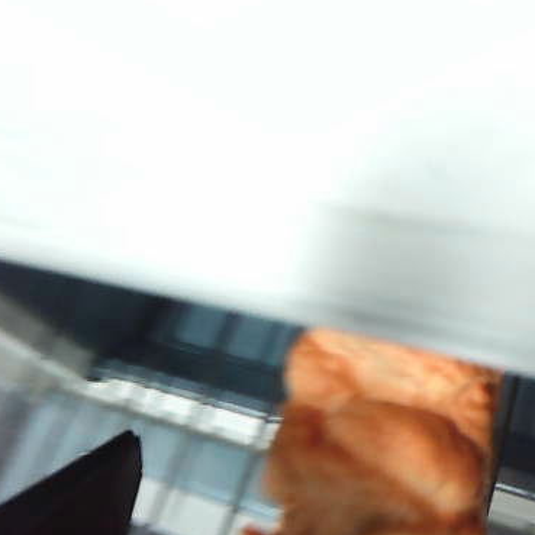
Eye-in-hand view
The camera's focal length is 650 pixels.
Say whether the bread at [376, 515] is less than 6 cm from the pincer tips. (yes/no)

yes

